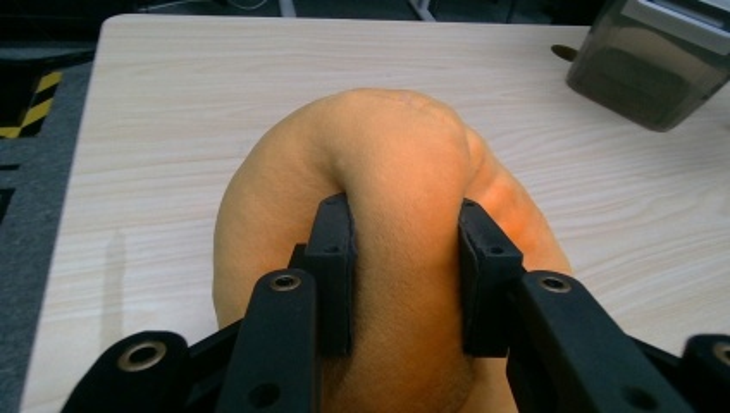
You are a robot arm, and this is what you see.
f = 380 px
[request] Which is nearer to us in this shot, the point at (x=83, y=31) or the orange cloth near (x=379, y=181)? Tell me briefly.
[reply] The orange cloth near (x=379, y=181) is closest.
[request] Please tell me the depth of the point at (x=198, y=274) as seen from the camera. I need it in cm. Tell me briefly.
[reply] Close to 21.4 centimetres.
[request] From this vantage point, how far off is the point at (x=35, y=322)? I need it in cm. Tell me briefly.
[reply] I'd estimate 75.4 centimetres.
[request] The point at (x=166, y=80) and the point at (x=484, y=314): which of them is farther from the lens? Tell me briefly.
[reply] I'd go with the point at (x=166, y=80).
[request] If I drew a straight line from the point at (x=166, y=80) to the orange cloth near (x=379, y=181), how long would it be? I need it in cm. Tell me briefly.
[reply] My estimate is 31.2 centimetres.
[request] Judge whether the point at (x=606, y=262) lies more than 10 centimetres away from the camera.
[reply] yes
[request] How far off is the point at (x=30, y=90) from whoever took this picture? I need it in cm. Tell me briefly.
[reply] The camera is 119.3 centimetres from the point at (x=30, y=90).
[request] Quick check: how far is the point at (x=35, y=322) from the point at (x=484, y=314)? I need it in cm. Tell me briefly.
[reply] It's about 99.3 centimetres.
